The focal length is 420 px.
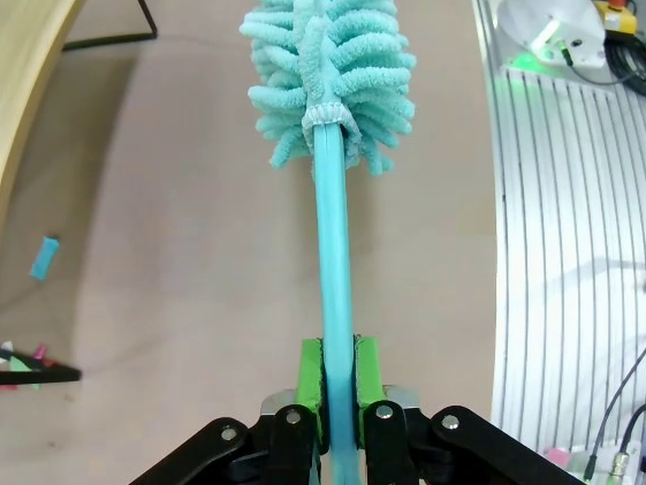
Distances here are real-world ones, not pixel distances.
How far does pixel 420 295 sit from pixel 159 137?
0.310 m

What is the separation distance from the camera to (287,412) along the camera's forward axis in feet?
0.346

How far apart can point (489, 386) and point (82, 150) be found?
0.492 meters

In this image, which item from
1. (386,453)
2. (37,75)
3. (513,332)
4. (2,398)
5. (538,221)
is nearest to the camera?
(386,453)

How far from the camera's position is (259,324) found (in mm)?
366

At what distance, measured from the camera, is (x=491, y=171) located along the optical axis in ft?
1.334

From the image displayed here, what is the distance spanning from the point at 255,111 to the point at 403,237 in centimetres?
20.0

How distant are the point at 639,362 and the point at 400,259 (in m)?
0.450

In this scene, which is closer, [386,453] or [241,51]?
[386,453]

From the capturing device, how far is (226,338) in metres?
0.362

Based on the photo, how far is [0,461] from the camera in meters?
0.318

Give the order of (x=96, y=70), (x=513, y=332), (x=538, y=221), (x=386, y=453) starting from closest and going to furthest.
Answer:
(x=386, y=453) → (x=96, y=70) → (x=513, y=332) → (x=538, y=221)

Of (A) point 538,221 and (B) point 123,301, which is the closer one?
(B) point 123,301

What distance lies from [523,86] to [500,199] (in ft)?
0.709

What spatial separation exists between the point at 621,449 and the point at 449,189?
1.389ft

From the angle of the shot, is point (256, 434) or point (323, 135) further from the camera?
point (323, 135)

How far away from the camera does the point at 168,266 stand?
37.8 centimetres

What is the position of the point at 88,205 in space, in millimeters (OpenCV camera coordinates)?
(-248, -39, 393)

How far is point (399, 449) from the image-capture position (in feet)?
0.290

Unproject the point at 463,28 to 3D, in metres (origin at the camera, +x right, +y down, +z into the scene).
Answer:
(0.177, -0.268, 0.457)

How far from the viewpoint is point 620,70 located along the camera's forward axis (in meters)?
0.611

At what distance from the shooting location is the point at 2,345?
353 mm

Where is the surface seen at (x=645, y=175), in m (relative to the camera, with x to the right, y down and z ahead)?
(0.562, -0.116, 0.568)
